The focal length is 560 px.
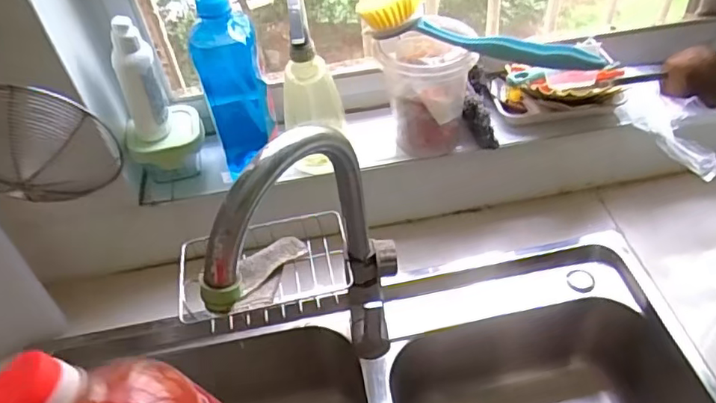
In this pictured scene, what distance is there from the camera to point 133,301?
77.9 centimetres

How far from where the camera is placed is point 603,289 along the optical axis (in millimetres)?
720

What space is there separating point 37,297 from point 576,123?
2.430 feet

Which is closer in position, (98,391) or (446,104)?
(98,391)

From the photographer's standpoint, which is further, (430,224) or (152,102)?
(430,224)

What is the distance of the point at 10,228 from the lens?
66.1 centimetres

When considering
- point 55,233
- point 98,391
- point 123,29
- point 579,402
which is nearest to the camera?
point 98,391

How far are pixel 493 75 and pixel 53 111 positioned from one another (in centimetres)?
54.5

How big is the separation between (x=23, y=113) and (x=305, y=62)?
29.0 centimetres

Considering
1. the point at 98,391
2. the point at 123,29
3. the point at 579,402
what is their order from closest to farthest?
the point at 98,391
the point at 123,29
the point at 579,402

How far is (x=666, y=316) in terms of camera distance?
2.189 feet

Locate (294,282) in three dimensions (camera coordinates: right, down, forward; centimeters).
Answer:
(-7.1, 9.1, 63.6)

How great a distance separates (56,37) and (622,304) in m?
0.71

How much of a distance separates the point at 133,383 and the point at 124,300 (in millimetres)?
516

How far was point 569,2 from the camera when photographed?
107.4cm

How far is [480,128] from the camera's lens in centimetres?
73.0

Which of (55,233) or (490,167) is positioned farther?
(490,167)

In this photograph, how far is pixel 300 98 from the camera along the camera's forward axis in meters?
0.71

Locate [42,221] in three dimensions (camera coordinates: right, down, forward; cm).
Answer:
(-36.6, 2.4, 68.1)

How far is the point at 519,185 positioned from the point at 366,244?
0.33 metres

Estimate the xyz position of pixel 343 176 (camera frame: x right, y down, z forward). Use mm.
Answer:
(-13, -23, 520)

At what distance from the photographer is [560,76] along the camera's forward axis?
2.390ft

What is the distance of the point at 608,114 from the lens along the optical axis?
768mm
